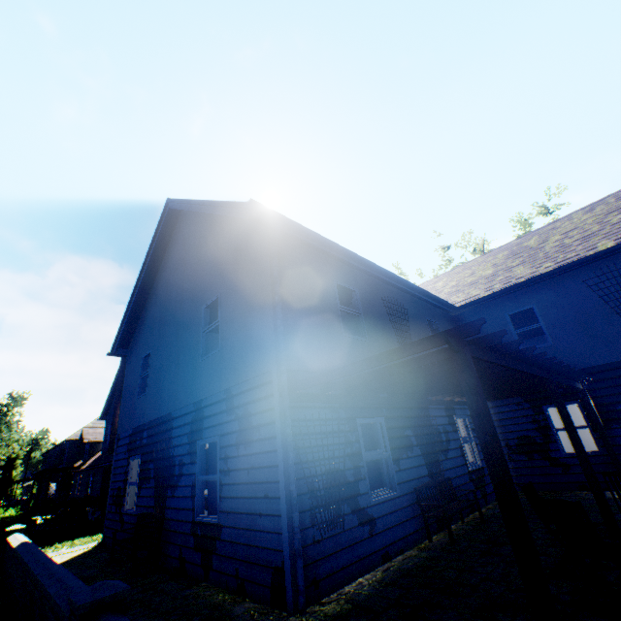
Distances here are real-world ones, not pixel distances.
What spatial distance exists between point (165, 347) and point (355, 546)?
26.0ft

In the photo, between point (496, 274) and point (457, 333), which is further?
point (496, 274)

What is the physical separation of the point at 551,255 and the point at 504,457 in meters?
12.3

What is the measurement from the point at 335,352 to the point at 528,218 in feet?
78.4

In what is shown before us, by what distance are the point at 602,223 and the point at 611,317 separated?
4.62 metres

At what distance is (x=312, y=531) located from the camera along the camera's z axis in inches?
196

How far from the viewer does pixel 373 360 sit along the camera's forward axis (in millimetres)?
4562

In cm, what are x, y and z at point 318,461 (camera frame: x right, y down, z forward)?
(15, 272, 559)

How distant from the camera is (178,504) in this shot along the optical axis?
7367 mm

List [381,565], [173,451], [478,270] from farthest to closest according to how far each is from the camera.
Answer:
[478,270], [173,451], [381,565]

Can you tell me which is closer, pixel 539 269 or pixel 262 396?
pixel 262 396

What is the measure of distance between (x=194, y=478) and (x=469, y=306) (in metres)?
11.6

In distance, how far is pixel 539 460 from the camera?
34.4 feet

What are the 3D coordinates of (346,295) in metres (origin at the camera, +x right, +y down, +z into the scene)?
(1.24, -0.51, 10.62)

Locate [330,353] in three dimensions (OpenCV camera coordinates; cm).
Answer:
(45, 97, 695)

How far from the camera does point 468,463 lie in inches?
371

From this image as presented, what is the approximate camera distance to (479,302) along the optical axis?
12.6m

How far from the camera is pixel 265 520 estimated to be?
509 centimetres

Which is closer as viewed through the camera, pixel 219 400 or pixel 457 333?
pixel 457 333

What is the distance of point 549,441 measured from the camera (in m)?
10.4

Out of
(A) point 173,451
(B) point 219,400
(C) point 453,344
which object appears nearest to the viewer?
(C) point 453,344

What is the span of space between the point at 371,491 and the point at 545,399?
8.00m

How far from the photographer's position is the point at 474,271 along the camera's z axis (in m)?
16.3
